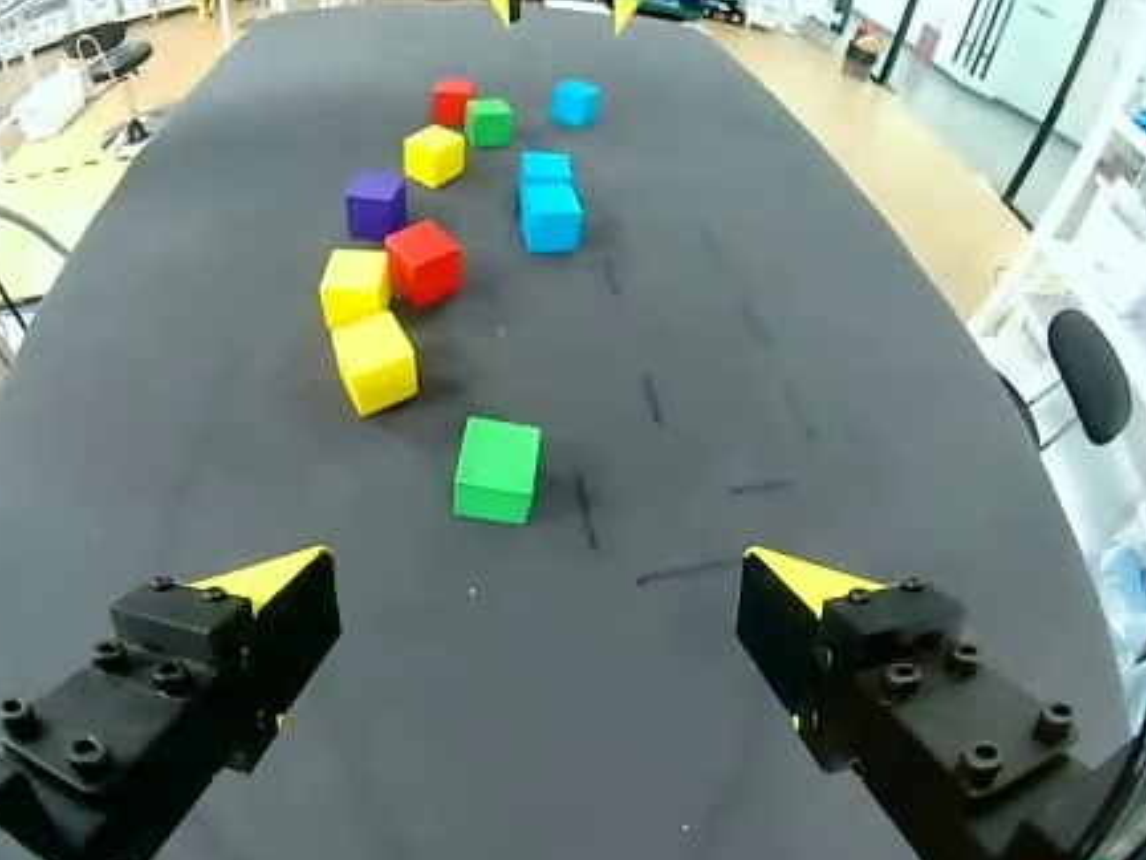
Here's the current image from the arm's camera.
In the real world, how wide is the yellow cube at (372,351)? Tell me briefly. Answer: About 1.3 inches across.
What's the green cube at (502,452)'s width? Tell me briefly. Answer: About 1.2 inches.
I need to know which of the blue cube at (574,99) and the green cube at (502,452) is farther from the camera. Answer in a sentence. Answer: It's the blue cube.
